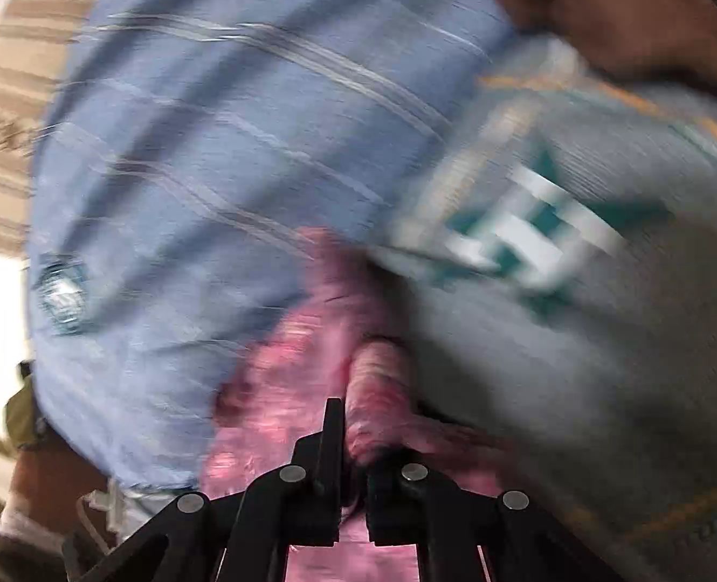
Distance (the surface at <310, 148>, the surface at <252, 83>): 7.2 cm.
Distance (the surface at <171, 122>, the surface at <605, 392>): 32.0 cm.
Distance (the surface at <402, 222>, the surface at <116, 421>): 54.4 cm.
